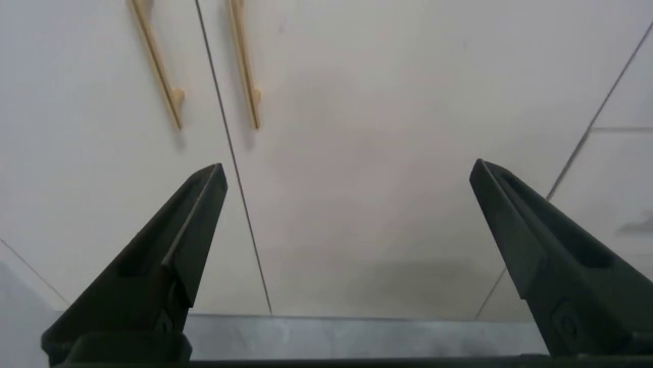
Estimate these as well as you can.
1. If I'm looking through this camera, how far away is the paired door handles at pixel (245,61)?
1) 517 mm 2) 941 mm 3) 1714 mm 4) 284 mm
4) 284 mm
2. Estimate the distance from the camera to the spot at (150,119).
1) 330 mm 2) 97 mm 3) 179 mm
1) 330 mm
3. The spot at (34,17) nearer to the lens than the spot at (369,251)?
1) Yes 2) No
1) Yes
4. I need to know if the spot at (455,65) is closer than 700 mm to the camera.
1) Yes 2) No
1) Yes
